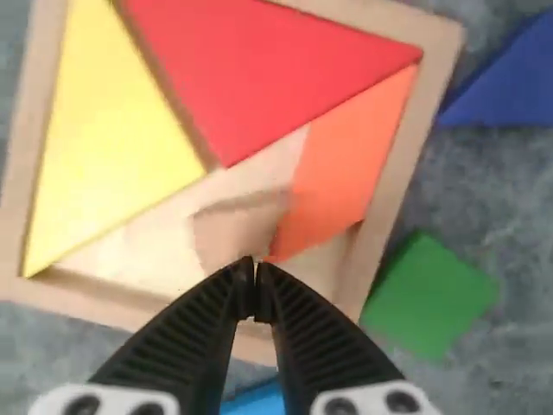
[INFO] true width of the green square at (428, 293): 3.8 centimeters
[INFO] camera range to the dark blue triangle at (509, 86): 12.0 centimeters
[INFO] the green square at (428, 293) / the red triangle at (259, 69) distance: 9.3 centimeters
